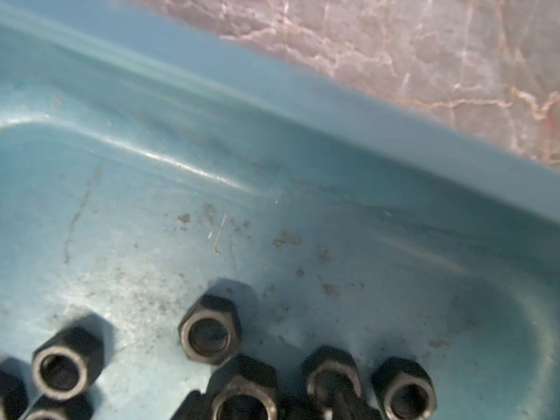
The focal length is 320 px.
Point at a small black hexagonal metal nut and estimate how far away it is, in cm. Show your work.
Position in the image: (402, 383)
Endpoints: (378, 400), (431, 382)
Apparent size = √((431 - 378)² + (400 - 382)²) = 56 px
Actual size ≈ 1.7 cm
Depth = focal length × actual size / apparent size = 320 × 1.7 / 56 = 9.7 cm
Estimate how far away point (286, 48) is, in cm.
9.2
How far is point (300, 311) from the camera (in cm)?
10.4
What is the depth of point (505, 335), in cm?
11.0
